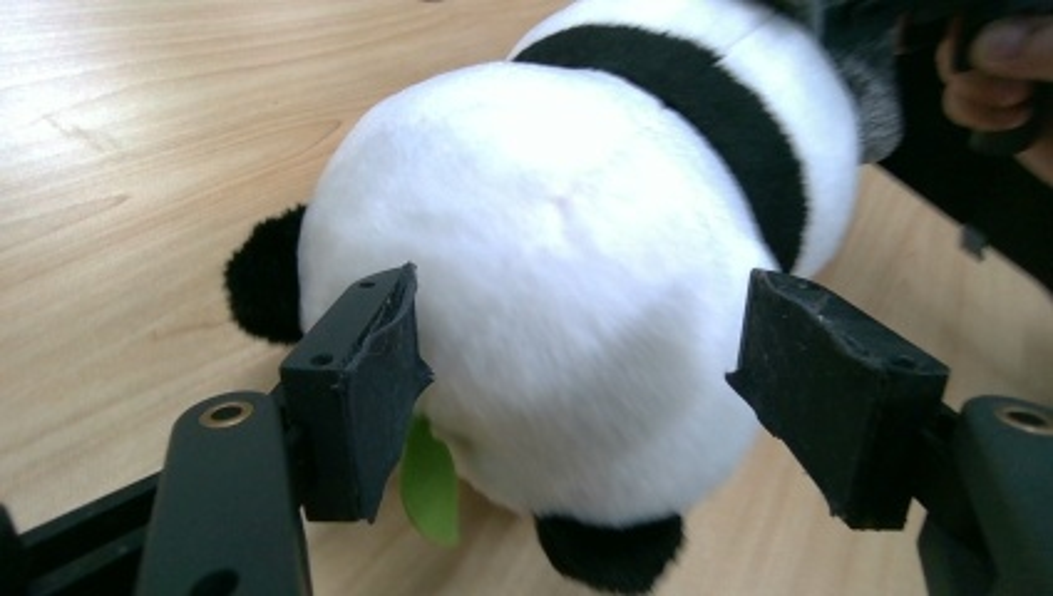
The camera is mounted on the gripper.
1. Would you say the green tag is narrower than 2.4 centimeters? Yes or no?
yes
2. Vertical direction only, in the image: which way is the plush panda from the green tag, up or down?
up
